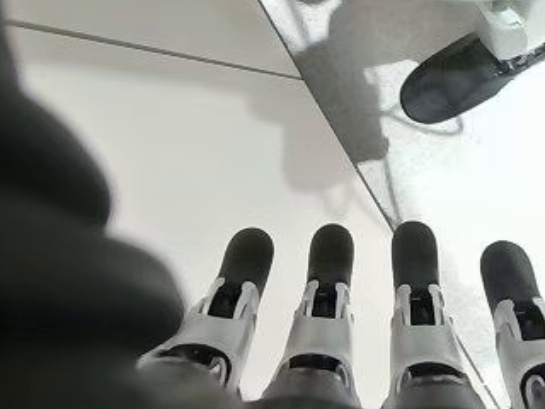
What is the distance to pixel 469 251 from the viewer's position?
24.36 inches

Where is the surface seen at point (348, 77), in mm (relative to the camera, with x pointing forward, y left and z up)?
(628, -91, 150)

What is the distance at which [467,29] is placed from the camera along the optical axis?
0.57m

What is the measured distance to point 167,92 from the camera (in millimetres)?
313

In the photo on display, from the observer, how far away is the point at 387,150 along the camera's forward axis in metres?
0.63

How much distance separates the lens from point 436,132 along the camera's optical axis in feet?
1.98

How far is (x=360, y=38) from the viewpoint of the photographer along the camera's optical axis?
2.015ft

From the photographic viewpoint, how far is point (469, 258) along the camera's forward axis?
620 millimetres

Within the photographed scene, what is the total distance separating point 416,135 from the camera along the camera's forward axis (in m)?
0.61

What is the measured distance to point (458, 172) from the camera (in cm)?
60.3

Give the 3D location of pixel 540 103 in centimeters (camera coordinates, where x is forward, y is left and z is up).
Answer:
(55.5, -29.1, 11.0)
